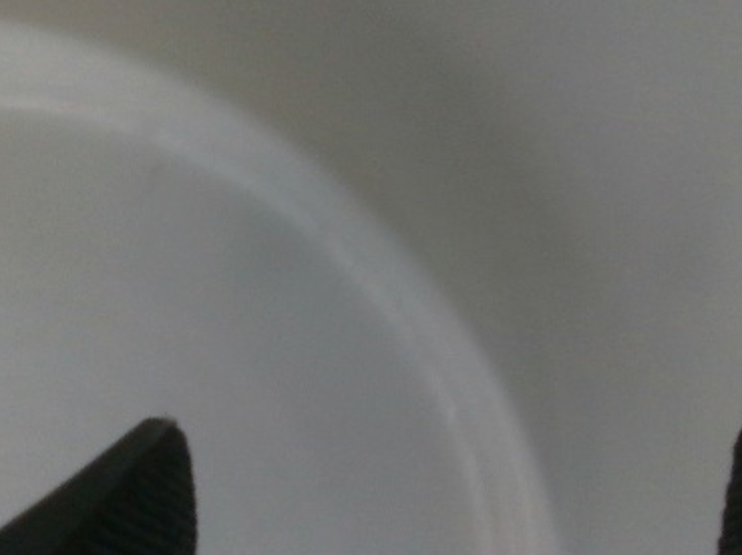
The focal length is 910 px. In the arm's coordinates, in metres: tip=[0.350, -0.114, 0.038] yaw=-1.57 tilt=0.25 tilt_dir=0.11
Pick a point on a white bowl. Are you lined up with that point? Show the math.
White bowl: pixel (71, 324)
Spot straight below the gripper: (451, 423)
Error right in the image: about -0.064 m
Error up in the image: about 0.016 m
Image right, in the arm's axes = (cos(yaw), sin(yaw)) = (cos(-1.57), sin(-1.57)) = (0.001, -1.000)
Image up, in the arm's axes = (-sin(yaw), cos(yaw)) = (1.000, 0.001)
Move = error right * image right + error up * image up = -0.064 * (0.001, -1.000) + 0.016 * (1.000, 0.001) = (0.016, 0.064) m
New position = tip + move = (0.350, -0.114) + (0.016, 0.064) = (0.366, -0.050) m
Distance to move = sqrt(0.016^2 + 0.064^2) = 0.066 m
Lined up (within 0.02 m)? 0.066 >= 0.02, so no
